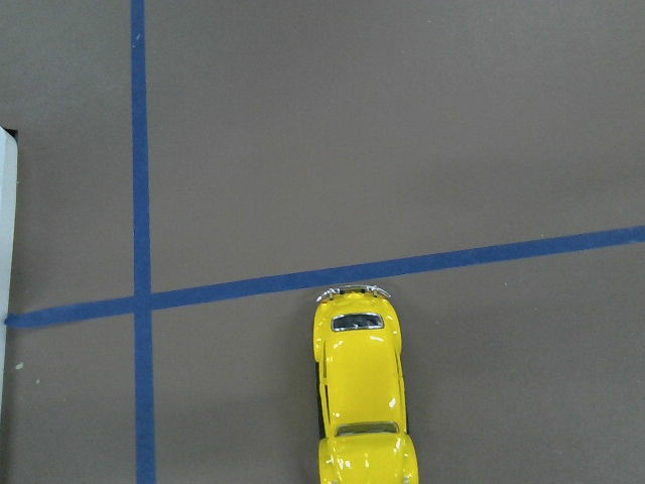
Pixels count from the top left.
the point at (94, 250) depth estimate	27.7 cm.
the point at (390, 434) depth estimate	21.2 cm.
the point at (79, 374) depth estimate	25.3 cm.
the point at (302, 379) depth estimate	24.9 cm.
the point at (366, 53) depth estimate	32.1 cm.
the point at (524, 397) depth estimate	24.4 cm.
